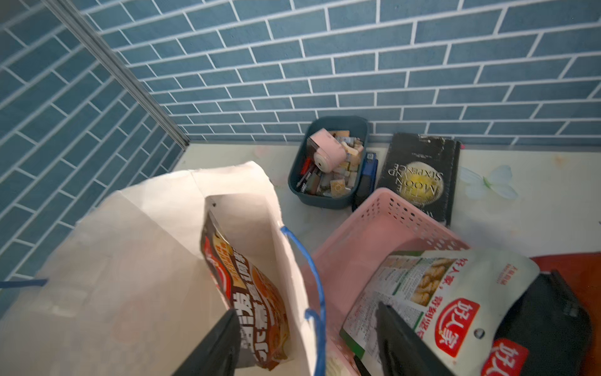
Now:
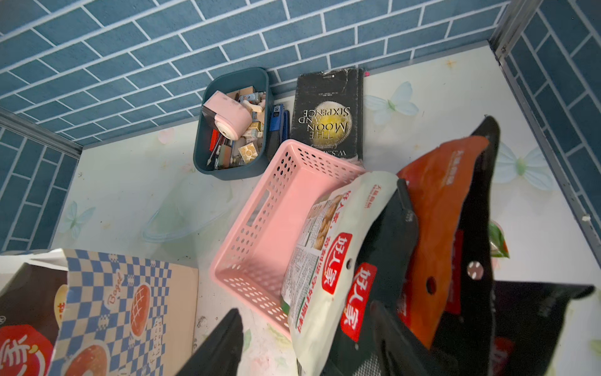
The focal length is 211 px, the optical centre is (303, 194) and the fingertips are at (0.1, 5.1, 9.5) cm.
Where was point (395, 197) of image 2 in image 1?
[540, 285]
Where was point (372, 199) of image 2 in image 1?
[507, 277]
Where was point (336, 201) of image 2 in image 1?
[443, 263]
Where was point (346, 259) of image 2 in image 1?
[473, 327]
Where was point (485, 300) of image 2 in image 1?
out of view
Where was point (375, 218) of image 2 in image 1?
[516, 298]
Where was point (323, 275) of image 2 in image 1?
[437, 333]
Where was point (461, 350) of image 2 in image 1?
out of view
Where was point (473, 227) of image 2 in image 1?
out of view
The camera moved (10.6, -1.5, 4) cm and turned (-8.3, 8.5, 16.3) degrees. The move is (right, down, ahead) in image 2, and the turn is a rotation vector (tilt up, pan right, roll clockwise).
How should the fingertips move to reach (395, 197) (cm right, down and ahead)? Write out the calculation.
Same point in image 1: (540, 285)
Lens distortion: small
Without the rotation = (540, 285) rotated by (8.3, -8.5, -16.3) degrees = (483, 188)
Shift in x = 483 - 395 = 88 px
Pixels from centre = 483 - 303 = 180 px
Depth = (focal length × move right - pixels from centre × move ahead) / shift = (211 × 10.6 - 180 × 4) / 88 = (2236.6 - 720) / 88 = 1516.6 / 88 = 17.2 cm
Right of the camera = (x - centre x) × depth / focal length = (395 - 303) × 17.2 / 211 = 7.5 cm
Down from the camera = (y - centre y) × depth / focal length = (197 - 194) × 17.2 / 211 = 0.2 cm
From the fingertips = (right, down, depth) - fingertips = (7.5, 0.2, 17.2) - (0.1, 5.1, 9.5) = (7.4, -4.9, 7.7) cm
Between the fingers? no
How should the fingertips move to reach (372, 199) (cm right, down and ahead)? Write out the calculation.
Same point in image 1: (507, 277)
Lens distortion: small
Without the rotation = (507, 277) rotated by (8.3, -8.5, -16.3) degrees = (458, 189)
Shift in x = 458 - 372 = 86 px
Pixels from centre = 458 - 303 = 155 px
Depth = (focal length × move right - pixels from centre × move ahead) / shift = (211 × 10.6 - 155 × 4) / 86 = (2236.6 - 620) / 86 = 1616.6 / 86 = 18.8 cm
Right of the camera ≈ 6.1 cm
Down from the camera ≈ 0.3 cm
From the fingertips = (right, down, depth) - fingertips = (6.1, 0.3, 18.8) - (0.1, 5.1, 9.5) = (6.0, -4.8, 9.3) cm
Between the fingers? no
